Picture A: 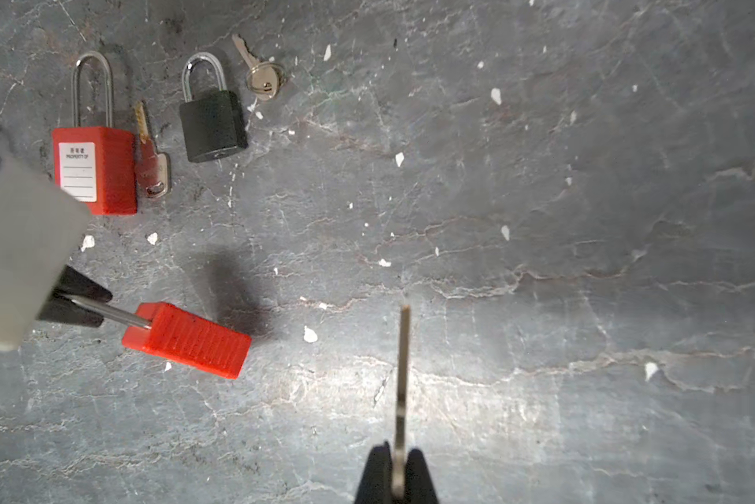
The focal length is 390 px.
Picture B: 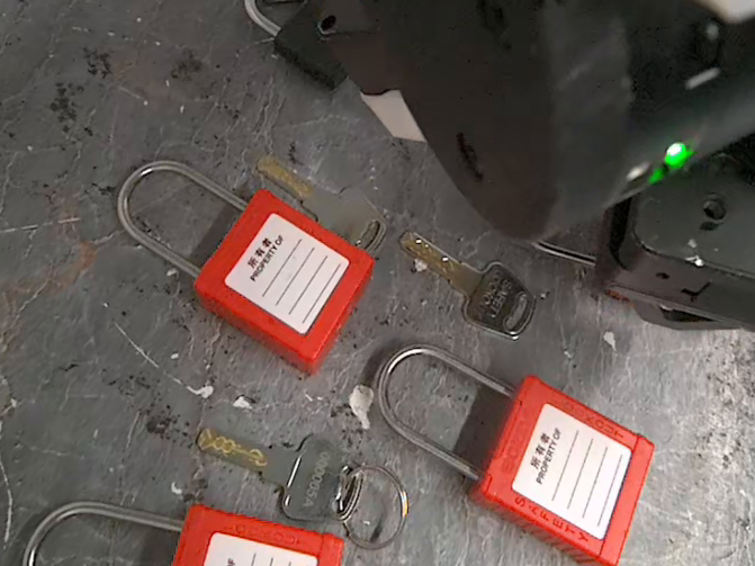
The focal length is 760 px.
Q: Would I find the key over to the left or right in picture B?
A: Right
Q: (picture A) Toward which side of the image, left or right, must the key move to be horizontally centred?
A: Right
